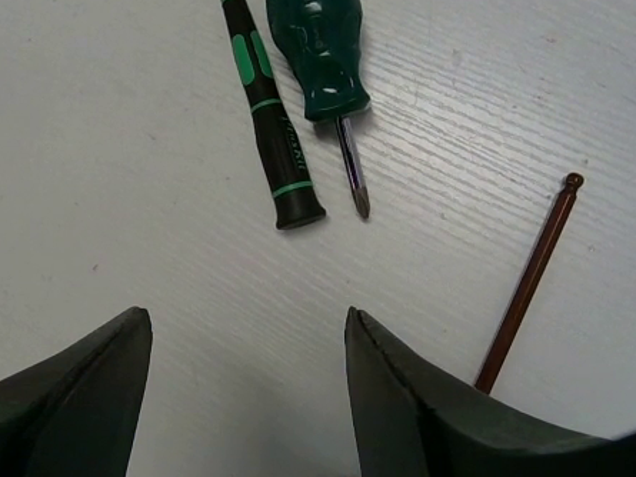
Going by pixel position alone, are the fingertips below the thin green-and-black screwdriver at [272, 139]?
Yes
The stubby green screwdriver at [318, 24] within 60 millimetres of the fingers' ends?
No
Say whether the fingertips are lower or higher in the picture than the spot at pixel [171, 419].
Higher
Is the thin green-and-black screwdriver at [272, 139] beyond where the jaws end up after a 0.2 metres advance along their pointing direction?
No
